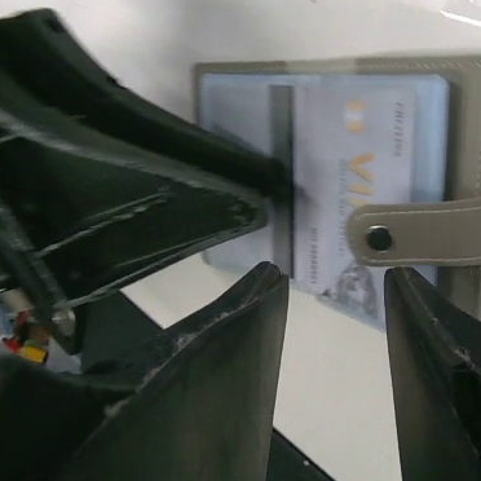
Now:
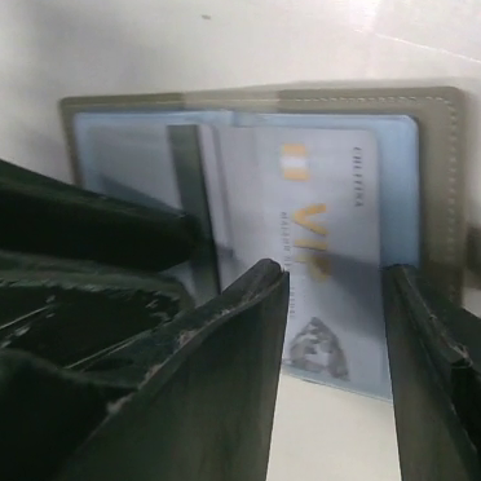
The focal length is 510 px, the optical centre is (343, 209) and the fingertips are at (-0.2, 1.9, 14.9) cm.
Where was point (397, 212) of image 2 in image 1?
[427, 162]
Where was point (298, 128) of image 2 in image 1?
[359, 88]
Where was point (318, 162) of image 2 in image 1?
[371, 116]
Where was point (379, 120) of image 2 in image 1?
[419, 81]
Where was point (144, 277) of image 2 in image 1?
[232, 185]
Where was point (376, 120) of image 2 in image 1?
[417, 81]
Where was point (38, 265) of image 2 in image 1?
[158, 160]
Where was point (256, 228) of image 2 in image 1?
[322, 173]
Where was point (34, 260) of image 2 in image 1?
[155, 156]
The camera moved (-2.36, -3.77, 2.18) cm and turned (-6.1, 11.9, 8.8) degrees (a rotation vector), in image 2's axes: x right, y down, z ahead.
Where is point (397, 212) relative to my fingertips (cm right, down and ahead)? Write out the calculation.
Same point in image 1: (427, 162)
Lens distortion: small
Without the rotation = (427, 162) rotated by (6.1, -11.9, -8.8) degrees = (309, 103)
Disparity in y = 103 - 212 = -109 px
Pixels from centre = 103 - 209 = -106 px
Depth = (focal length * move down - pixels from centre * move ahead) / disparity = (510 * (-3.77) - (-106) * 2.18) / (-109) = (-1922.7 - (-231.08)) / (-109) = -1691.62 / (-109) = 15.5 cm
Right of the camera = (x - centre x) * depth / focal length = (397 - 343) * 15.5 / 510 = 1.6 cm
Down from the camera = (y - centre y) * depth / focal length = (212 - 209) * 15.5 / 510 = 0.1 cm
From the fingertips = (right, down, depth) - fingertips = (1.6, 0.1, 15.5) - (-0.2, 1.9, 14.9) = (1.8, -1.8, 0.6) cm
Would closing now pinch that exact spot? no
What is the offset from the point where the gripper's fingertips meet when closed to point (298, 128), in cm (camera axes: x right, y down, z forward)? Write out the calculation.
Same point in image 1: (359, 88)
Lens distortion: small
Without the rotation = (359, 88) rotated by (6.1, -11.9, -8.8) degrees = (227, 33)
Disparity in y = 33 - 128 = -95 px
Pixels from centre = 33 - 209 = -176 px
Depth = (focal length * move down - pixels from centre * move ahead) / disparity = (510 * (-3.77) - (-176) * 2.18) / (-95) = (-1922.7 - (-383.68)) / (-95) = -1539.02 / (-95) = 16.2 cm
Right of the camera = (x - centre x) * depth / focal length = (298 - 343) * 16.2 / 510 = -1.4 cm
Down from the camera = (y - centre y) * depth / focal length = (128 - 209) * 16.2 / 510 = -2.6 cm
From the fingertips = (right, down, depth) - fingertips = (-1.4, -2.6, 16.2) - (-0.2, 1.9, 14.9) = (-1.2, -4.5, 1.3) cm
Would closing now pinch that exact spot? no
